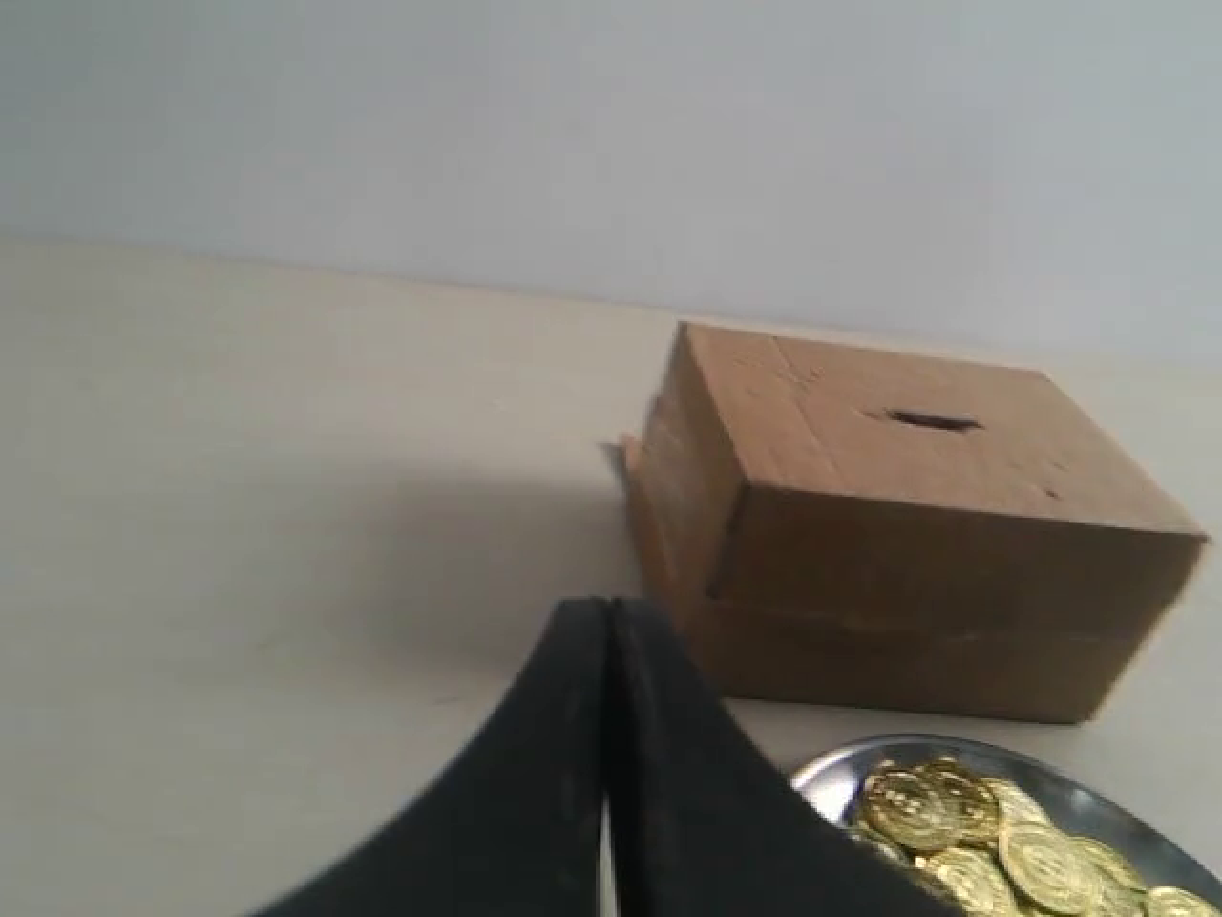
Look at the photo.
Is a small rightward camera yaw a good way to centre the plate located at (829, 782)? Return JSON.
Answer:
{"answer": "yes"}
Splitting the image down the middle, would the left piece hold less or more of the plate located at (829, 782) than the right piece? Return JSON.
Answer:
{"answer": "less"}
